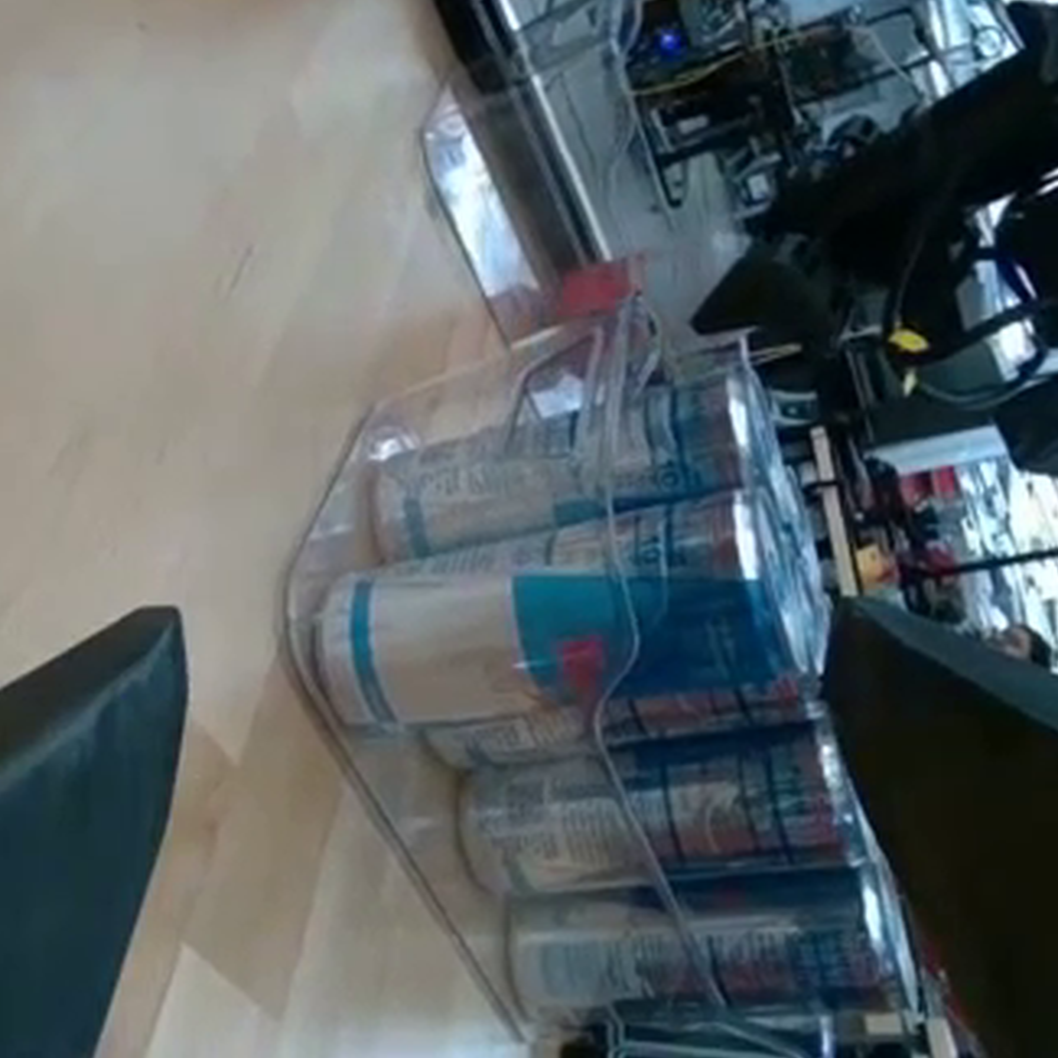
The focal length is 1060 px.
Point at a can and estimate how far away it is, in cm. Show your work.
Location: (786, 929)
Edge pixels: (509, 951), (893, 942)
Span in the image = sqrt((893 - 509)**2 + (951 - 942)**2) = 384 px
True span ~ 13.2 cm
Distance = focal length * true span / span in the image = 1060 * 13.2 / 384 = 36.4 cm
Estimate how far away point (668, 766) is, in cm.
35.3
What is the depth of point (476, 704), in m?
0.305
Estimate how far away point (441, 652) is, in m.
0.301
